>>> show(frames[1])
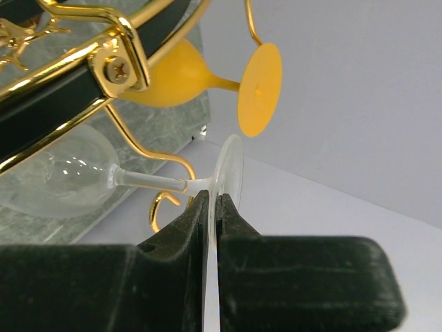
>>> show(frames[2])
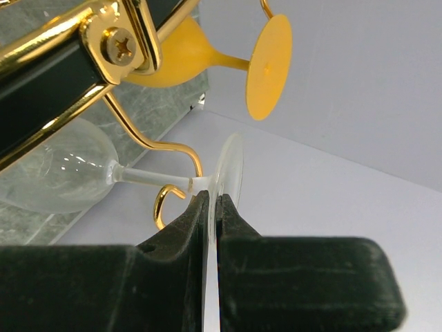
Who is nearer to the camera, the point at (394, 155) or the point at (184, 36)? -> The point at (184, 36).
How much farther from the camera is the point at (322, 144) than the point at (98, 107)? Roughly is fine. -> 6 inches.
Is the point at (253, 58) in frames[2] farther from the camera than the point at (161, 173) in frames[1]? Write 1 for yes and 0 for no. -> 0
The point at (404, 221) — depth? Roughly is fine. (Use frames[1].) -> 19 inches.
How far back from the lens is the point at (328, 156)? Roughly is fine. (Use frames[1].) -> 21 inches.
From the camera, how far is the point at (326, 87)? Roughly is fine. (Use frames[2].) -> 18 inches.
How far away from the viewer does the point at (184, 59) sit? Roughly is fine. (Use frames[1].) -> 10 inches.
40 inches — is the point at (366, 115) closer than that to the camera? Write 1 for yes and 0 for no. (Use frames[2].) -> 1
